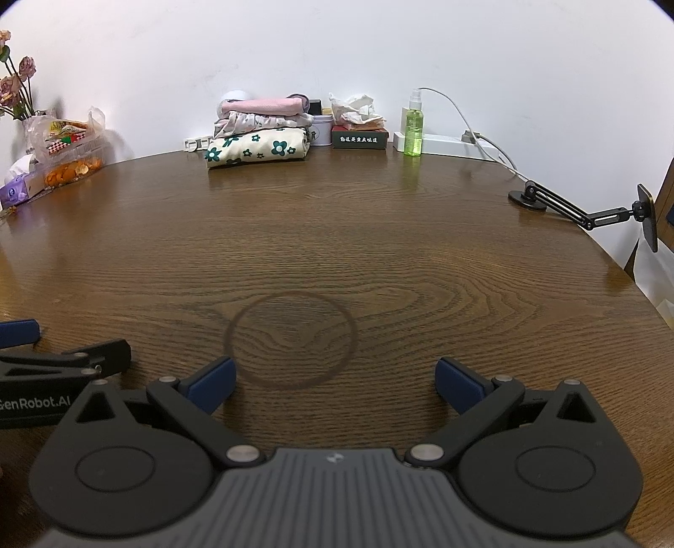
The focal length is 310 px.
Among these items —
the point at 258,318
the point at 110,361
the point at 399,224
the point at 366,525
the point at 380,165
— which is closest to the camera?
the point at 366,525

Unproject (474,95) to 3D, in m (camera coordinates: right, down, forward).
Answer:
(0.288, -0.410, 0.531)

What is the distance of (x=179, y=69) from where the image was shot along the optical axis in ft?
1.709

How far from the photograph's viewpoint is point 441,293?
207mm

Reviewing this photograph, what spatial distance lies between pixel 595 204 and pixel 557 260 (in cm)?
64.4

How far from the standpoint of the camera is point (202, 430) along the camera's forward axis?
0.203ft

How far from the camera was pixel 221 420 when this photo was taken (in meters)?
0.130

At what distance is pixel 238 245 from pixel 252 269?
0.042m

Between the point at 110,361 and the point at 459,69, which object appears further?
the point at 459,69

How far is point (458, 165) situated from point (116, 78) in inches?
33.06

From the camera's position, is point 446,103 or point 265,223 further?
point 446,103

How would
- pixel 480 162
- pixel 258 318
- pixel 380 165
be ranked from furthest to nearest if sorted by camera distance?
pixel 480 162 → pixel 380 165 → pixel 258 318

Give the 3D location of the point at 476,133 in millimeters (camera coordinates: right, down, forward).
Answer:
(275, -309, 532)

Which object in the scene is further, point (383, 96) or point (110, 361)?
point (383, 96)

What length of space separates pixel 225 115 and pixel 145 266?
328 millimetres

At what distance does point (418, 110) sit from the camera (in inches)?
19.12

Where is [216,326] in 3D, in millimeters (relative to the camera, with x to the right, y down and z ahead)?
(-74, 23, 180)

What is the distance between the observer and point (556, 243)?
275mm

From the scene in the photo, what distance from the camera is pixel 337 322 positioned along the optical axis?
0.185 meters

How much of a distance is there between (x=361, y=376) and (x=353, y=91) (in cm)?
60.6

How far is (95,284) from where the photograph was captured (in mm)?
211

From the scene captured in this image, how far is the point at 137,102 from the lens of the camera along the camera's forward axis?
55.7 cm

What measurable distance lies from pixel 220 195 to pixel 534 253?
1.172 ft
